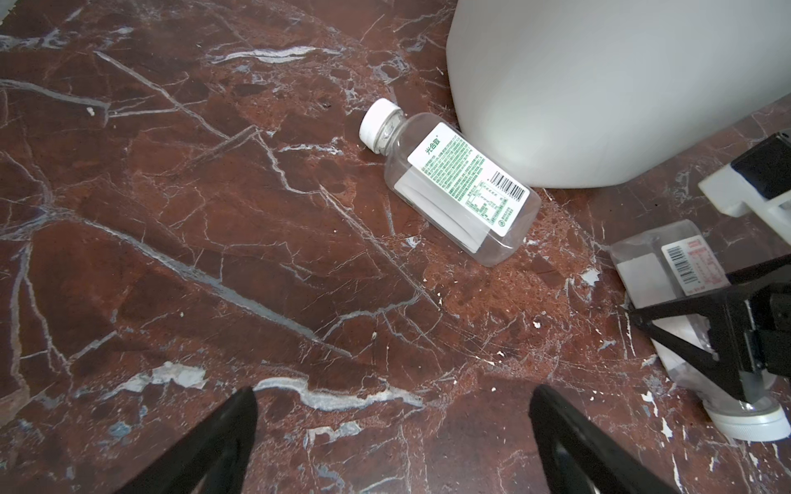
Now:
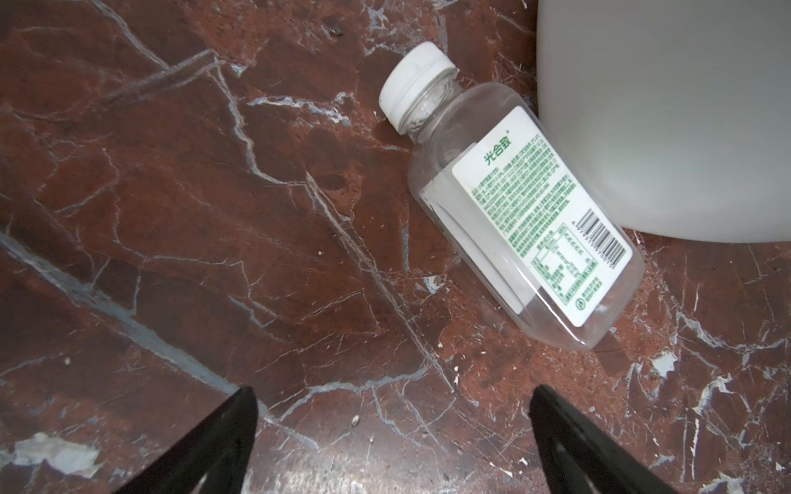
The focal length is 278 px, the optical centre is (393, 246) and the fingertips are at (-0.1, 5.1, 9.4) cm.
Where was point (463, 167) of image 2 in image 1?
[413, 157]
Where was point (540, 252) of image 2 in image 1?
[470, 197]
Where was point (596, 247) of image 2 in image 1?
[505, 191]
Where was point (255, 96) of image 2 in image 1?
[282, 146]
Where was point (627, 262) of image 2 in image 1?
[526, 197]
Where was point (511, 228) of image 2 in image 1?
[449, 186]
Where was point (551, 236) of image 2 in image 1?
[475, 188]
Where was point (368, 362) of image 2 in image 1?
[377, 296]
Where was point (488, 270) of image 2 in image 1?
[445, 220]
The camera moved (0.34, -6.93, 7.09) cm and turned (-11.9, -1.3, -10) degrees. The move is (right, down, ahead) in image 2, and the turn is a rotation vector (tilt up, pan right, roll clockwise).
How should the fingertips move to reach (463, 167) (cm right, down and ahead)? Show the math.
In image 1: (413, 157)
Lens distortion: small
Corrected for the turn = (413, 157) rotated by (11.9, 1.3, 10) degrees = (444, 94)
Disparity in y = 94 - 167 = -73 px
Pixels from centre = 94 - 246 = -152 px
Depth = (focal length * move down - pixels from centre * move ahead) / disparity = (278 * (-6.93) - (-152) * 7.09) / (-73) = (-1926.54 - (-1077.68)) / (-73) = -848.86 / (-73) = 11.6 cm
Right of the camera: about 2.9 cm
Down from the camera: about -3.1 cm
Offset = (right, down, depth) - fingertips = (2.9, -3.1, 11.6) - (-0.1, 5.1, 9.4) = (3.0, -8.2, 2.2) cm
Between the fingers? no
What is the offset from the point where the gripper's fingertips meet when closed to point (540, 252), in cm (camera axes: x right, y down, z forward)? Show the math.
In image 1: (470, 197)
Lens distortion: small
Corrected for the turn = (470, 197) rotated by (11.9, 1.3, 10) degrees = (494, 150)
Disparity in y = 150 - 252 = -102 px
Pixels from centre = 150 - 246 = -96 px
Depth = (focal length * move down - pixels from centre * move ahead) / disparity = (278 * (-6.93) - (-96) * 7.09) / (-102) = (-1926.54 - (-680.64)) / (-102) = -1245.9 / (-102) = 12.2 cm
Right of the camera = (x - centre x) * depth / focal length = (540 - 393) * 12.2 / 278 = 6.5 cm
Down from the camera = (y - centre y) * depth / focal length = (252 - 246) * 12.2 / 278 = 0.3 cm
Offset = (right, down, depth) - fingertips = (6.5, 0.3, 12.2) - (-0.1, 5.1, 9.4) = (6.6, -4.8, 2.8) cm
Between the fingers? no
